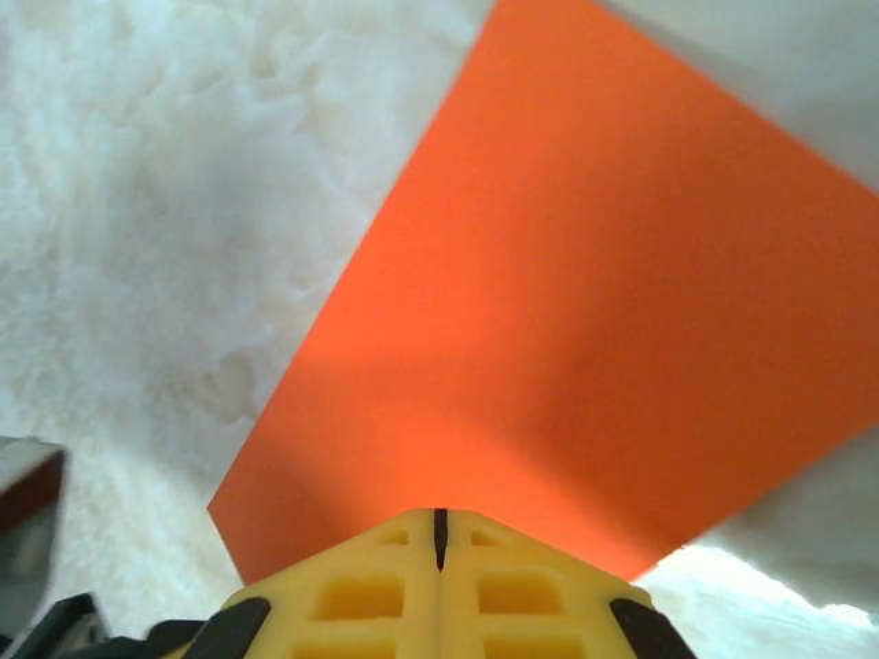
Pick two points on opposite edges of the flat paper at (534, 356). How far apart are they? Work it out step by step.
True size ≈ 10.3 cm
Edge pixels: (355, 254), (768, 490)
Apparent size = √((768 - 355)² + (490 - 254)²) = 476 px
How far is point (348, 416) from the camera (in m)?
0.149
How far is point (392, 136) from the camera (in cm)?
12.7
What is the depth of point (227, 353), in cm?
19.6
